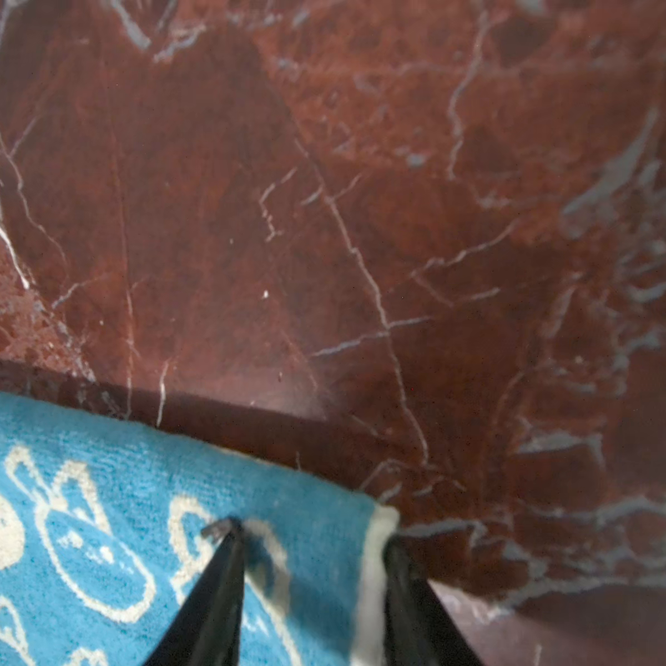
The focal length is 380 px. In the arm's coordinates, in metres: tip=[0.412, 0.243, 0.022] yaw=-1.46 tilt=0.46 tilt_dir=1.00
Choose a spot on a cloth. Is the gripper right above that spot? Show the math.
Cloth: at (18, 461)
Spot straight below the gripper: (302, 549)
Error right in the image ≈ -0.098 m
Error up in the image ≈ 0.007 m
Image right, in the arm's axes = (cos(yaw), sin(yaw)) = (cos(-1.46), sin(-1.46)) = (0.111, -0.994)
Image up, in the arm's axes = (-sin(yaw), cos(yaw)) = (0.994, 0.111)
Move = error right × image right + error up × image up = -0.098 × (0.111, -0.994) + 0.007 × (0.994, 0.111) = (-0.004, 0.098) m
New position = tip + move = (0.412, 0.243) + (-0.004, 0.098) = (0.408, 0.341) m
Distance to move = √((-0.004)² + 0.098²) = 0.098 m
Lined up (within 0.02 m)? 0.098 ≥ 0.02, so no
